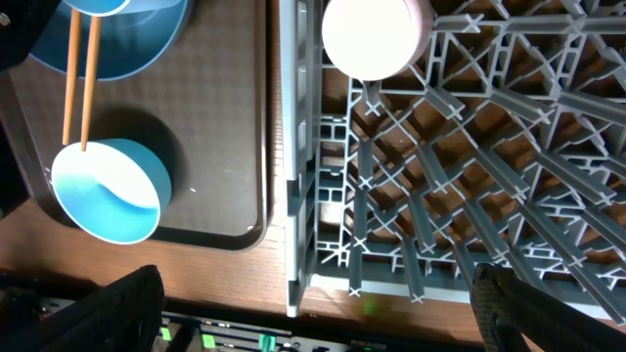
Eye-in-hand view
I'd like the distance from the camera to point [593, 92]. approximately 25.7 cm
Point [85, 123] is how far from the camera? approximately 27.3 cm
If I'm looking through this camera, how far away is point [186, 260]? approximately 41.7 cm
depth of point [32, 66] approximately 33.0 cm
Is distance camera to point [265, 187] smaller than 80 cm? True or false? true
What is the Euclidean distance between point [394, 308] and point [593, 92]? approximately 30.1 cm
